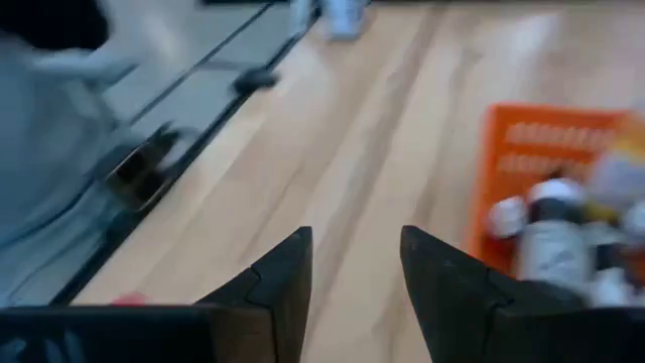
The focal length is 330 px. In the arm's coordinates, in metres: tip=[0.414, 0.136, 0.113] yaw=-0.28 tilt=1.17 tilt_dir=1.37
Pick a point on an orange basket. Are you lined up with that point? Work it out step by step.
Orange basket: pixel (542, 137)
Spot straight below the gripper: (377, 356)
Gap right in the picture ≈ 0.127 m
Gap up in the picture ≈ 0.116 m
Picture right, in the arm's axes = (cos(yaw), sin(yaw)) = (cos(-0.28), sin(-0.28)) = (0.961, -0.276)
Picture up, in the arm's axes = (-sin(yaw), cos(yaw)) = (0.276, 0.961)
Move = gap right · picture right + gap up · picture up = 0.127 · (0.961, -0.276) + 0.116 · (0.276, 0.961) = (0.154, 0.076) m
New position = tip + move = (0.414, 0.136) + (0.154, 0.076) = (0.568, 0.212) m
Distance to move = √(0.154² + 0.076²) = 0.172 m
Lined up (within 0.02 m)? 0.172 ≥ 0.02, so no
